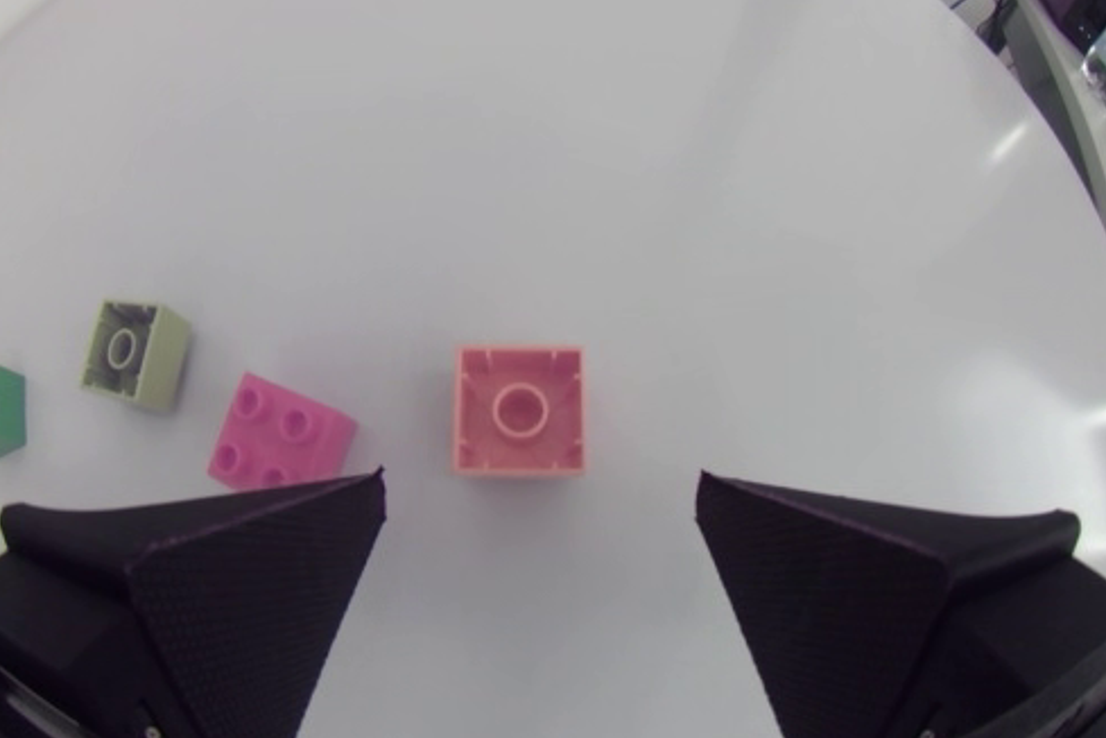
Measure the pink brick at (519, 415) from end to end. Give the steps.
Real size ~ 3.1 cm
Endpoints: (519, 347), (519, 476)
Size in pixels = 476 - 347 = 129 px
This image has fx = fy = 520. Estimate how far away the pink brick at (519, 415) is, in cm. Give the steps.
Depth = focal length * real size / size in pixels = 520 * 3.1 / 129 = 12.5 cm
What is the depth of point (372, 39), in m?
0.19
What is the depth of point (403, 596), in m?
0.13
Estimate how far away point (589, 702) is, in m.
0.12
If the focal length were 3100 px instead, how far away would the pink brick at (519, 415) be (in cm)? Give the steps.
Depth = focal length * real size / size in pixels = 3100 * 3.1 / 129 = 74.5 cm
